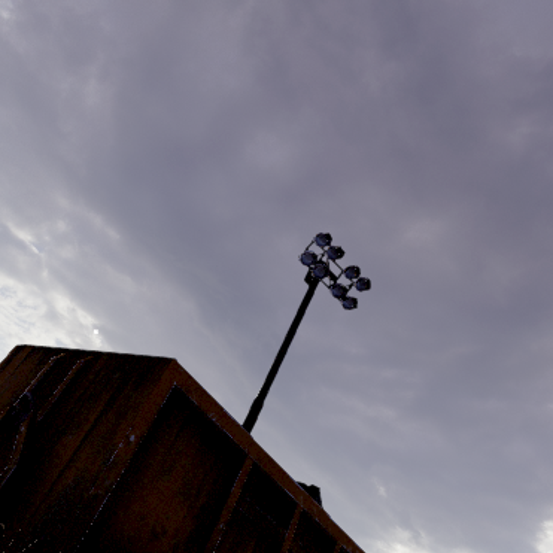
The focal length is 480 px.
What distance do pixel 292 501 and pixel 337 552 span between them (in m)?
0.88

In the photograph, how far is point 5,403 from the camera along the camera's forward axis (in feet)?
10.9

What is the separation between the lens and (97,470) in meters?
2.41

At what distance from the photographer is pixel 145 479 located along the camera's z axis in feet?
8.75

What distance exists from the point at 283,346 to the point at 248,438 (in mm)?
11829

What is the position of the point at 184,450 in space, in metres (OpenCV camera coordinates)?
(-0.55, 1.05, 2.90)

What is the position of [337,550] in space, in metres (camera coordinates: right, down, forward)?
(0.54, 2.39, 4.17)

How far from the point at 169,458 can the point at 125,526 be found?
15.8 inches

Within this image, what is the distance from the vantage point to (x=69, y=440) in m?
2.69

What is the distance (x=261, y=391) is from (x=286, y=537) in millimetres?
10641

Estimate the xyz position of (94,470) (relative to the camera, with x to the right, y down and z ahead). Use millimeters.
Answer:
(-909, 973, 2423)

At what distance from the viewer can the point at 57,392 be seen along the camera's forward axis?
9.86 feet

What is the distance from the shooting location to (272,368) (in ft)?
47.8

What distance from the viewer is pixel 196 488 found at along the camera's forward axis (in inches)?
117

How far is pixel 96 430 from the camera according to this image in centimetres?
264

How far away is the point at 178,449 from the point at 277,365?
11.9 m

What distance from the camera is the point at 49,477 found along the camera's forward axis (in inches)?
100
